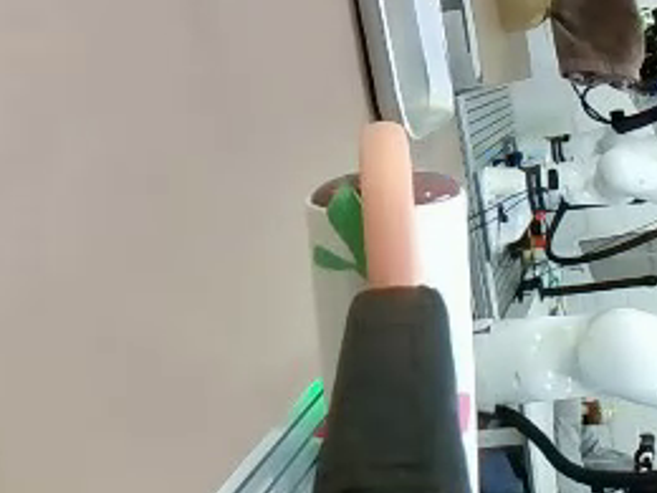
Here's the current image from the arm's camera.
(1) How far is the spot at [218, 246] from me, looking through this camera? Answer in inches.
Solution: The distance between the lens and the spot at [218, 246] is 21.3 in.
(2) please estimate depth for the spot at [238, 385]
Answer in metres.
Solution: From where the picture was taken, the spot at [238, 385] is about 0.545 m away.
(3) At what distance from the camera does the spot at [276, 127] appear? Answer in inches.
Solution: The estimated depth of the spot at [276, 127] from the camera is 25.4 in.
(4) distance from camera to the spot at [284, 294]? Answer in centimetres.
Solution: The z-distance from the camera to the spot at [284, 294] is 62.7 cm.
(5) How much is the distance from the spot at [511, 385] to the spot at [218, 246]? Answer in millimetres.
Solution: As the crow flies, the spot at [511, 385] to the spot at [218, 246] is 675 mm.
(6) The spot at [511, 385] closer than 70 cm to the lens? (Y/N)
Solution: N
